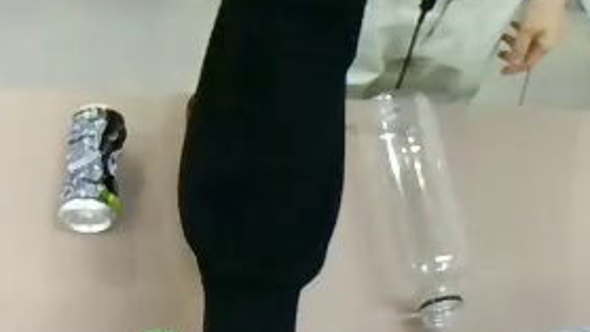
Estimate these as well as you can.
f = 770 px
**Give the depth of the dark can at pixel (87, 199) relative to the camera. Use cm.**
~63.2cm.

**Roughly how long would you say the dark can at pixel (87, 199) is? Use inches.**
~4.5in.

